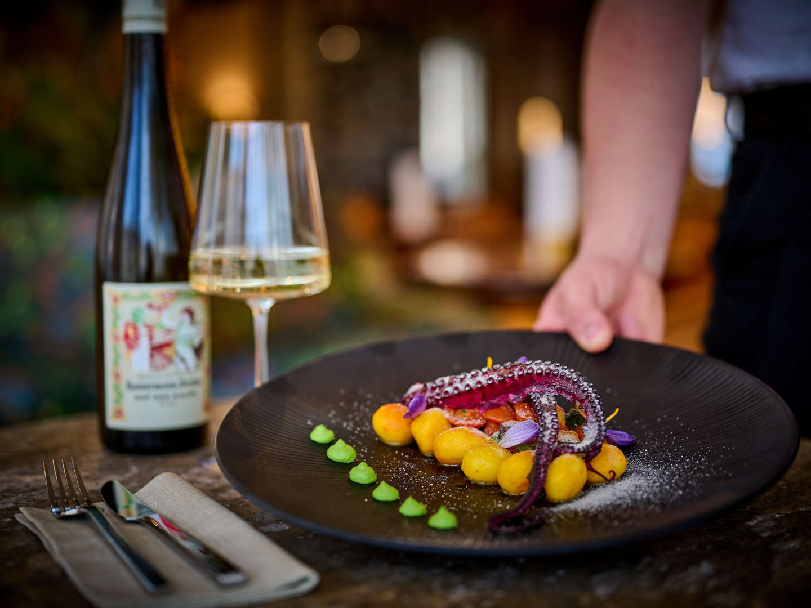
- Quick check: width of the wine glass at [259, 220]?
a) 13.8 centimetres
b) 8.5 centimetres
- b
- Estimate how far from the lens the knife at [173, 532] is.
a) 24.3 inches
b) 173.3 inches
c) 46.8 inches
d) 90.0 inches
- a
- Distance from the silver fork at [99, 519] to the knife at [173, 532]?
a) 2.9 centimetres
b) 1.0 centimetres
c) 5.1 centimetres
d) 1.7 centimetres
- c
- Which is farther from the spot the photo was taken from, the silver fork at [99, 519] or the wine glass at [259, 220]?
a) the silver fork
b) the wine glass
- b
